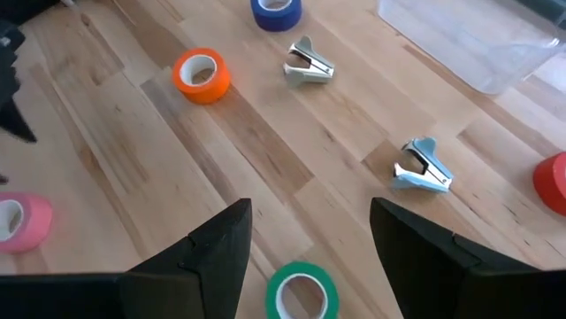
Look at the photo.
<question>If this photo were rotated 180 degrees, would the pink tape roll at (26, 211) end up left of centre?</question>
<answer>no</answer>
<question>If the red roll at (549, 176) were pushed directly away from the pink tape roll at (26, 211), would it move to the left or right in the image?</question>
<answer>right</answer>
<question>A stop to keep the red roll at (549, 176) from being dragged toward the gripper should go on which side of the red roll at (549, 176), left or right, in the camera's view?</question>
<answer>left</answer>
